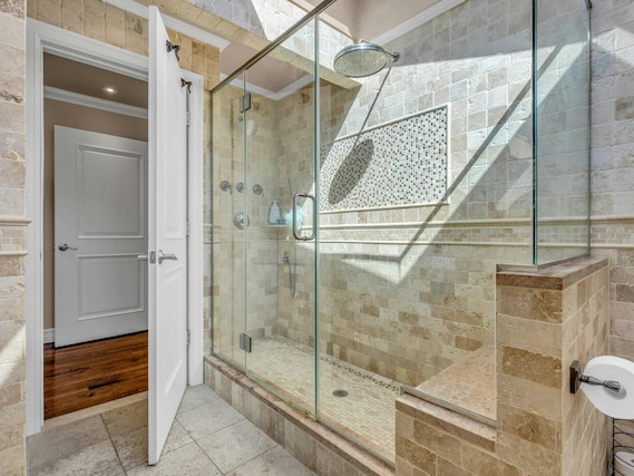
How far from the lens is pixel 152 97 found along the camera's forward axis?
57.7 inches

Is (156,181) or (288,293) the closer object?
(156,181)

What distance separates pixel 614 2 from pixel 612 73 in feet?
0.93

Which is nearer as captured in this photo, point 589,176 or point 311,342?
point 589,176

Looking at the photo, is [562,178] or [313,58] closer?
[562,178]

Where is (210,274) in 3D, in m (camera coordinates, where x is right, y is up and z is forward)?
(-0.77, -0.26, 2.36)

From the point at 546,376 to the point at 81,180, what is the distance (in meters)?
3.75

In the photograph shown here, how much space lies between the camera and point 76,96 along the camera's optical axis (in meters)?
3.10

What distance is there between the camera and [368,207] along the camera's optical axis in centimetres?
242

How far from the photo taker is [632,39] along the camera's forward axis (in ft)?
4.47

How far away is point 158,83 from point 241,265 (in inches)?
50.5

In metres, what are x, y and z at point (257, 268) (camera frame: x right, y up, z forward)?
(-0.42, -0.21, 2.35)

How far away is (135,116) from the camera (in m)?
3.50

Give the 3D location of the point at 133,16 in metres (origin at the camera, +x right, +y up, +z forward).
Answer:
(-1.10, 1.32, 1.96)

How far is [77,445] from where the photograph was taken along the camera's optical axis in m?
1.59

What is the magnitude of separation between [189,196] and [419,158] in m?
1.54

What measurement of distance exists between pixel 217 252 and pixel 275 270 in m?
0.46

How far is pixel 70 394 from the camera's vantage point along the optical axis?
209cm

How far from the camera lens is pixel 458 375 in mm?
1248

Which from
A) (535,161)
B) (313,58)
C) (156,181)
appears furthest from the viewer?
(313,58)

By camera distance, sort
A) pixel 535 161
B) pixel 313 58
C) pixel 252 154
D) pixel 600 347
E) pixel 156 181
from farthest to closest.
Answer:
1. pixel 252 154
2. pixel 313 58
3. pixel 156 181
4. pixel 600 347
5. pixel 535 161

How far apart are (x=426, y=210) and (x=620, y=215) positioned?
3.03ft

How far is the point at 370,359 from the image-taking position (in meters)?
2.32
